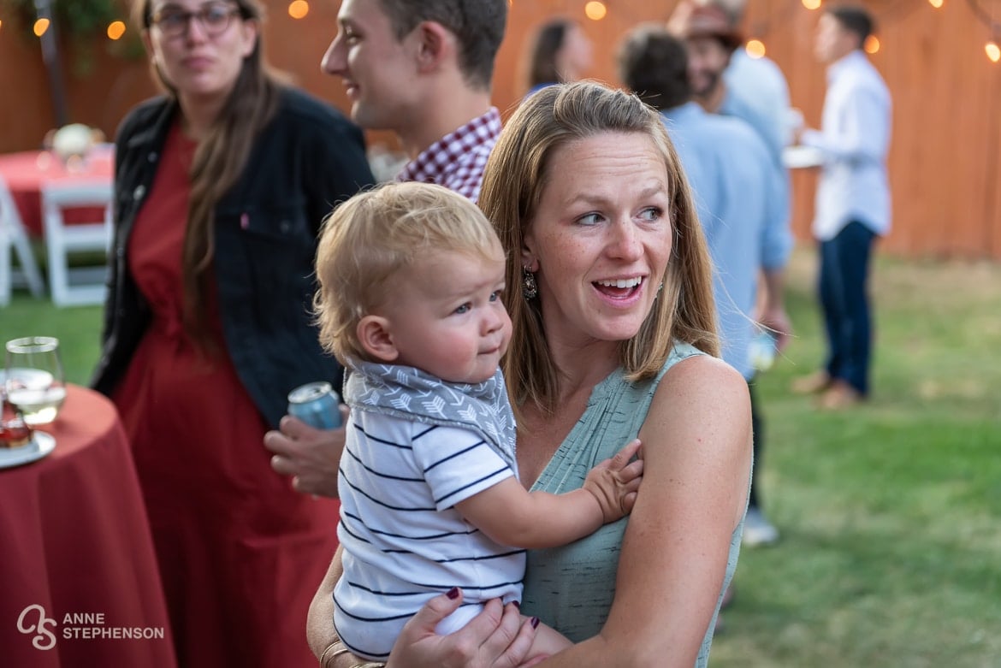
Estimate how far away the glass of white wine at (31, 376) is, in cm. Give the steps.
Edge pixels: (28, 337), (41, 426)
True size ≈ 21.8 cm
Size in the image = √((41 − 28)² + (426 − 337)²) = 90 px
Focal length ≈ 1130 px
Depth = focal length × true size ÷ size in the image = 1130 × 21.8 ÷ 90 = 273.7 cm
